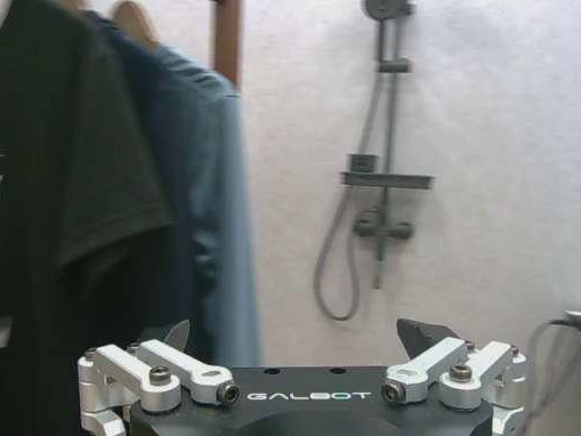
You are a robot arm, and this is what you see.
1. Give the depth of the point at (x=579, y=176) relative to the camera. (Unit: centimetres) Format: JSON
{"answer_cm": 139.7}
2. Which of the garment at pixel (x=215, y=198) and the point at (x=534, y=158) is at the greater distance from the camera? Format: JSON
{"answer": "point at (x=534, y=158)"}
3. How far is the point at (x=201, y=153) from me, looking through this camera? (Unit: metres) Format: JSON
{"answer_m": 0.489}
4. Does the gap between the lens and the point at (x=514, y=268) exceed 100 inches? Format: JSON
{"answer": false}
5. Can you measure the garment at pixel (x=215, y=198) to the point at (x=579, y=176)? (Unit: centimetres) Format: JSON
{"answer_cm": 131.6}
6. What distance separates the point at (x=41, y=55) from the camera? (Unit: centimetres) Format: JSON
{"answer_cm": 40.7}
